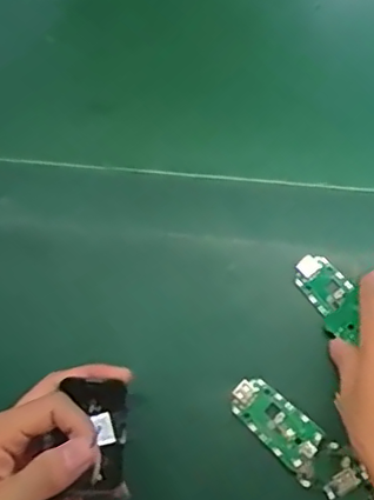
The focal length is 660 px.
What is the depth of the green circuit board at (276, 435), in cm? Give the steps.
Edges: (232, 390), (314, 476)
Real size ≈ 7.9 cm
Size in the image = √((314 − 232)² + (476 − 390)²) = 119 px
Distance from the camera = focal length × real size ÷ size in the image = 660 × 7.9 ÷ 119 = 43.8 cm
